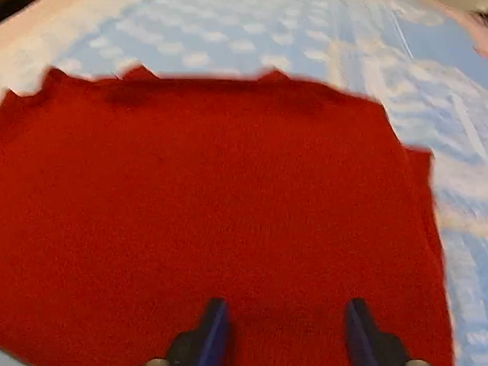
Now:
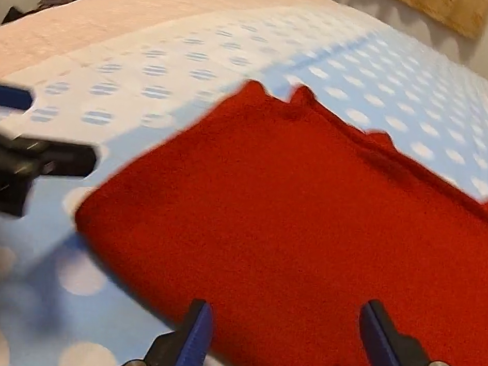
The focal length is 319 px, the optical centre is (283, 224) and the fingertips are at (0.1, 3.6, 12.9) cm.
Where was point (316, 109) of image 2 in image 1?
[62, 82]
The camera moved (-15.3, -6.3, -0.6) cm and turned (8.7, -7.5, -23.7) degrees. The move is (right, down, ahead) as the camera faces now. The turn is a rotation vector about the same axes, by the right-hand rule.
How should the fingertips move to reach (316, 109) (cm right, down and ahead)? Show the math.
Same point in image 1: (62, 82)
Lens distortion: too large to triangulate
Depth: about 29.8 cm
Right of the camera: about 3.3 cm
Down from the camera: about -11.3 cm
From the fingertips = (right, down, depth) - fingertips = (3.3, -11.3, 29.8) - (0.1, 3.6, 12.9) = (3.2, -14.9, 16.9) cm
Would closing now pinch that exact spot? no
